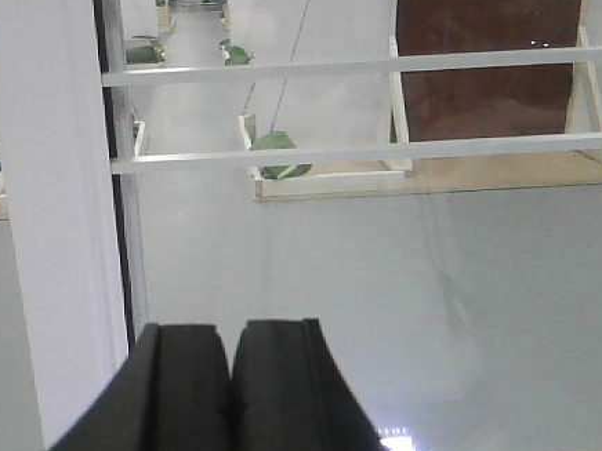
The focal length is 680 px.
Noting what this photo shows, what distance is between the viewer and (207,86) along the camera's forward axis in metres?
0.524

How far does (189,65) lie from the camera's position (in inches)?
20.46

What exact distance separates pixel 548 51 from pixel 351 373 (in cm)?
32.1

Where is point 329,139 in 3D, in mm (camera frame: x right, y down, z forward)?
(21, -63, 506)

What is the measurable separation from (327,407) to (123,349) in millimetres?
480

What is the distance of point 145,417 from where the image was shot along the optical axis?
0.085m

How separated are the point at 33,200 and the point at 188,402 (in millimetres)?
436

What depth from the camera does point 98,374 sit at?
0.545 m

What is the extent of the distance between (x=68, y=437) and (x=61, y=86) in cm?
42.1

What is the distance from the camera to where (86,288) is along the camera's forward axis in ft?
1.691

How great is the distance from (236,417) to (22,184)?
1.450 feet

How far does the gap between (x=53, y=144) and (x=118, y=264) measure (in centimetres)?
10.2

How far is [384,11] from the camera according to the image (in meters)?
0.482

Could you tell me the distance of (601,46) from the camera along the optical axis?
521 mm

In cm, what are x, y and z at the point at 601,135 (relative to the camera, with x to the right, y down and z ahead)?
(20.1, -6.1, 48.5)

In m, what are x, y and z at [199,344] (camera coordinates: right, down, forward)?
(-0.015, 0.018, 0.104)

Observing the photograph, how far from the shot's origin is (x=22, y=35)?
44.5cm

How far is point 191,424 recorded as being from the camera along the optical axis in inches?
3.43
